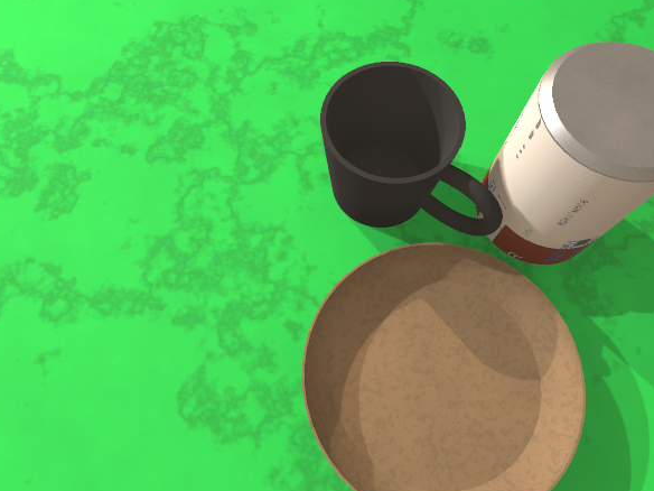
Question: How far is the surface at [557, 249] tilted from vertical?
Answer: Roughly 0 degrees

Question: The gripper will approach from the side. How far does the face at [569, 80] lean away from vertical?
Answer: Roughly 90 degrees

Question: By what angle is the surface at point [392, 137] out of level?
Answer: Roughly 84 degrees

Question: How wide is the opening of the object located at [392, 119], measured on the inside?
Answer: Roughly 7.0 centimetres

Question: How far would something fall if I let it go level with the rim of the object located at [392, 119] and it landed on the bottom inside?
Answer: Roughly 6.7 centimetres

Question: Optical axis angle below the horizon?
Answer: Roughly 68 degrees

